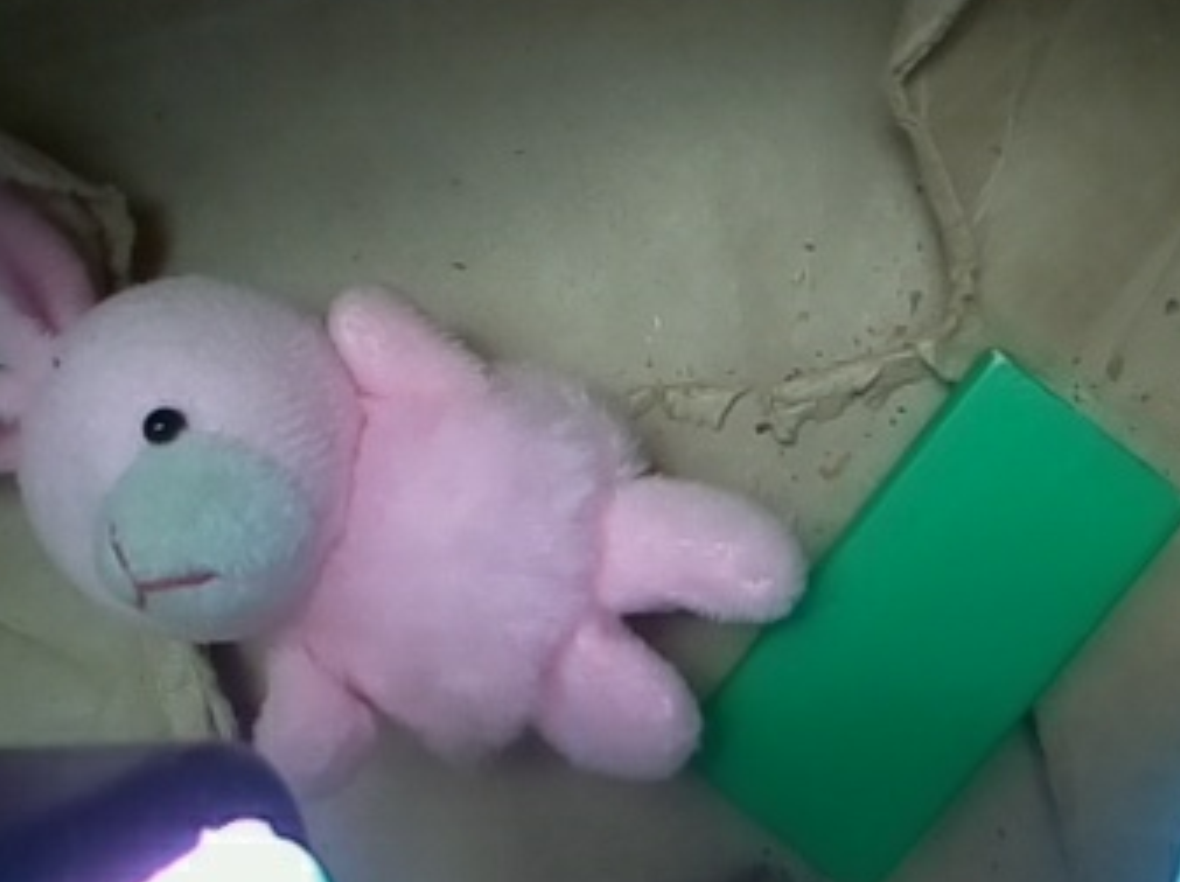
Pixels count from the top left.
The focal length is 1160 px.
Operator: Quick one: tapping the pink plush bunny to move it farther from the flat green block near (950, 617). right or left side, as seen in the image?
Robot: right
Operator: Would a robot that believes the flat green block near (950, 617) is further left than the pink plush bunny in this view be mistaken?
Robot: yes
